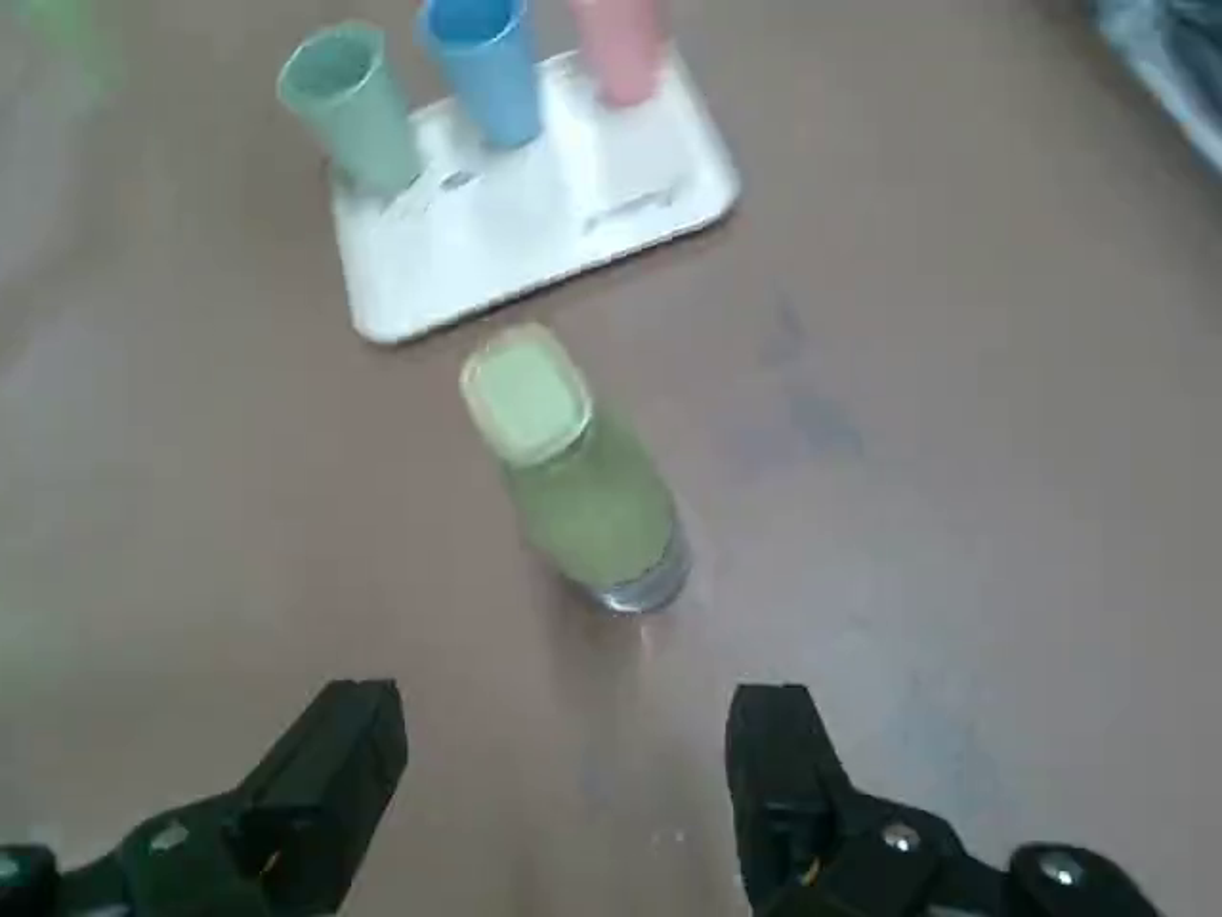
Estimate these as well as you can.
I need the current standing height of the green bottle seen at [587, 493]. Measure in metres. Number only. 0.230
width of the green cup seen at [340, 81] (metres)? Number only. 0.073
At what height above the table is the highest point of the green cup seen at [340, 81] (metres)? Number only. 0.107
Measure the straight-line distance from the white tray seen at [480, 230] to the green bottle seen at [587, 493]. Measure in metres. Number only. 0.365
